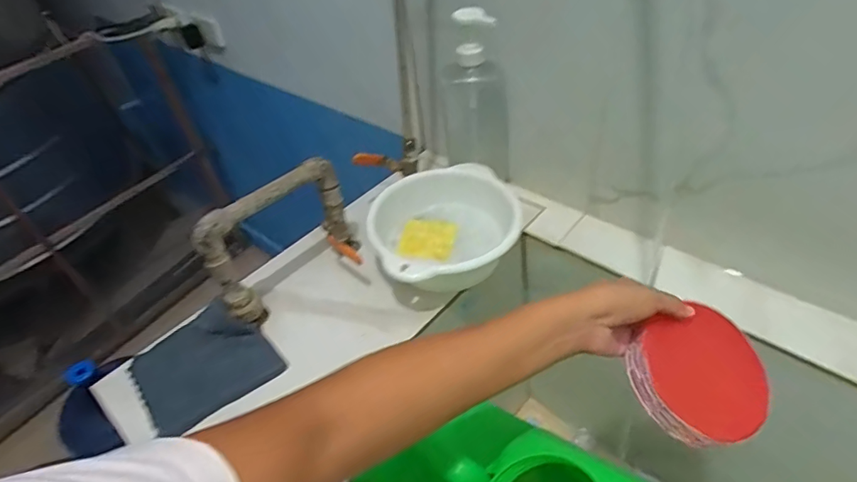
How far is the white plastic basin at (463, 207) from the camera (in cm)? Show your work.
Opposite edges: (365, 228), (522, 228)
Real span ≈ 21.5 cm
Apparent span = 522 - 365 = 157 px
Focal length ≈ 480 px
Distance from the camera = focal length × real span / apparent span = 480 × 21.5 / 157 = 65.7 cm
